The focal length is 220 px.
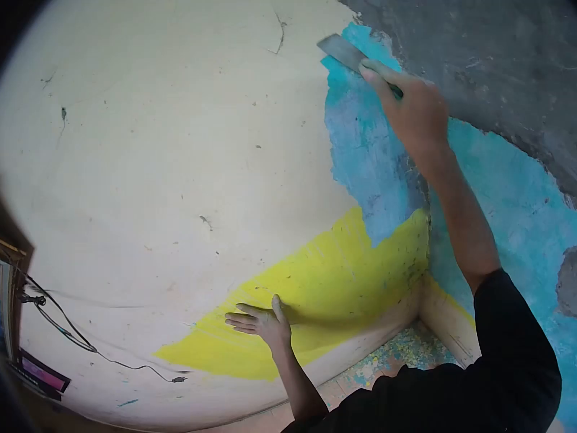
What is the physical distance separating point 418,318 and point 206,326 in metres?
1.410

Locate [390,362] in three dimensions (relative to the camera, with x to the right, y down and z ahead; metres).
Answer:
(0.672, 1.000, 1.159)

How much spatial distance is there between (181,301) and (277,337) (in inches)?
8.83

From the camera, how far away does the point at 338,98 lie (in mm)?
293

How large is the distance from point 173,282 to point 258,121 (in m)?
0.304

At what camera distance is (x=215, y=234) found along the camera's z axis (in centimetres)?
34.0

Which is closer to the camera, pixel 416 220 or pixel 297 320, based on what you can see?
pixel 416 220

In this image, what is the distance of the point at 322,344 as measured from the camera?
762 mm

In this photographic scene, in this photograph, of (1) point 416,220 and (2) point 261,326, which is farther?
(1) point 416,220

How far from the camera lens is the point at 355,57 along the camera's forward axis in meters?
0.231

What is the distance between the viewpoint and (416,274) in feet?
2.481

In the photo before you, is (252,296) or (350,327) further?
(350,327)

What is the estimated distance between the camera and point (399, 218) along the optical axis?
51.2cm

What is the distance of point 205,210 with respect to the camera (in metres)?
0.317

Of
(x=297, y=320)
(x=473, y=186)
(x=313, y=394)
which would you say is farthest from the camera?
(x=297, y=320)

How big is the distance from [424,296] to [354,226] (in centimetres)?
81.5

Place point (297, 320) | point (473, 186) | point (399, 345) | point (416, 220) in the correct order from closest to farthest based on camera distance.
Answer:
point (473, 186) → point (416, 220) → point (297, 320) → point (399, 345)

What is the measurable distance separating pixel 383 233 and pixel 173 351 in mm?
641

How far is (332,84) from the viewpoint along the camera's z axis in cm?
27.8

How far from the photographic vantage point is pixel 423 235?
0.603 m

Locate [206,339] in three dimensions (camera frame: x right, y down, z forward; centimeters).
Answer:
(-22.1, 31.5, 48.8)

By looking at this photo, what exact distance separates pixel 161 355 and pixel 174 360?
0.055 m

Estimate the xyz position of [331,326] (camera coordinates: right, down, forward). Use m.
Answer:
(0.146, 0.387, 0.704)
